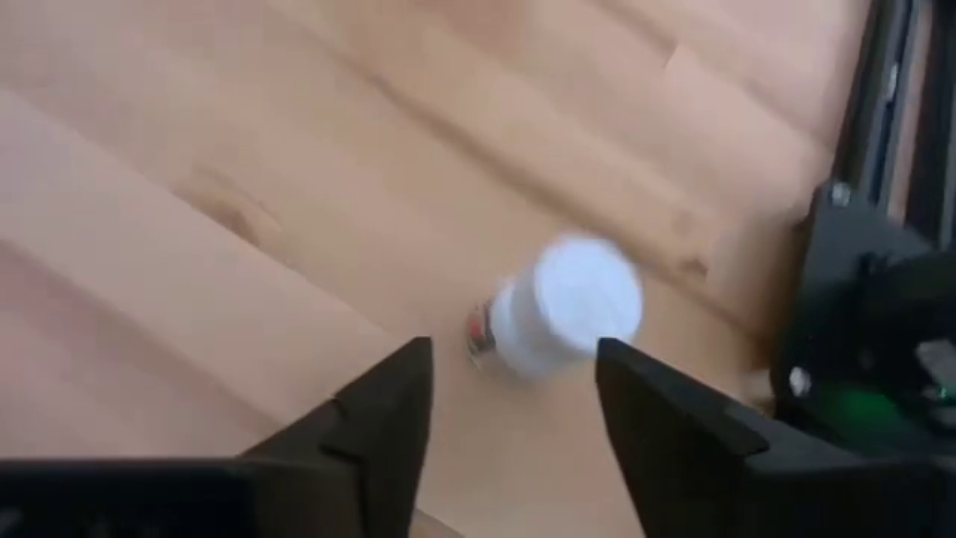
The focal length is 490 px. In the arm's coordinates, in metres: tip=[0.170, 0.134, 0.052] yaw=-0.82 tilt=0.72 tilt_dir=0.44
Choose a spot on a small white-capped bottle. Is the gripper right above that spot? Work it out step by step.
Small white-capped bottle: at (556, 308)
Going straight down, the gripper lands at: (452, 384)
Offset right in the picture ≈ 0.012 m
Offset up in the picture ≈ 0.013 m
Picture right, in the arm's axes = (cos(yaw), sin(yaw)) = (cos(-0.82), sin(-0.82)) = (0.682, -0.731)
Picture up, in the arm's axes = (-sin(yaw), cos(yaw)) = (0.731, 0.682)
Move = offset right * picture right + offset up * picture up = 0.012 * (0.682, -0.731) + 0.013 * (0.731, 0.682) = (0.018, 0.000) m
Goal = tip + move = (0.170, 0.134) + (0.018, 0.000) = (0.188, 0.134) m
Length of the move = sqrt(0.018^2 + 0.000^2) = 0.018 m
Lined up (within 0.02 m)? 0.018 < 0.02, so yes
